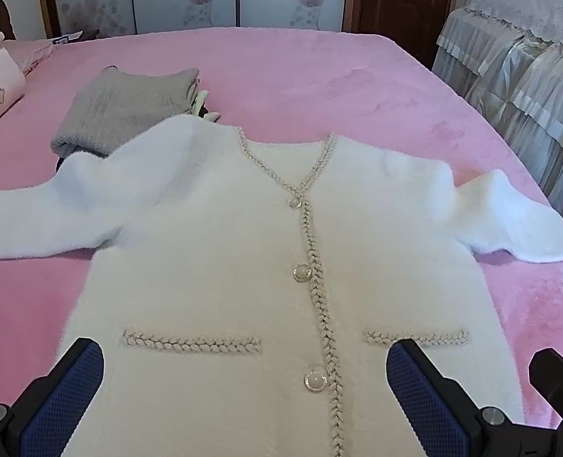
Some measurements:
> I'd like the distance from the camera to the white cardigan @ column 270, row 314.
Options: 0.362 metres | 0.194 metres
0.362 metres
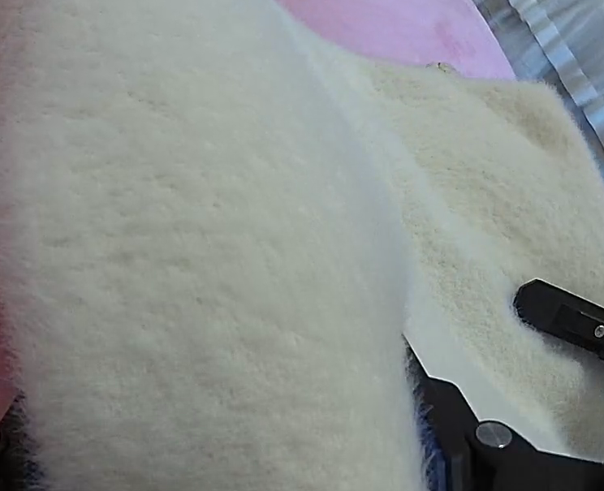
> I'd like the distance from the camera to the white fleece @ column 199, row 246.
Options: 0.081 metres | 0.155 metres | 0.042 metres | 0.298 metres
0.081 metres
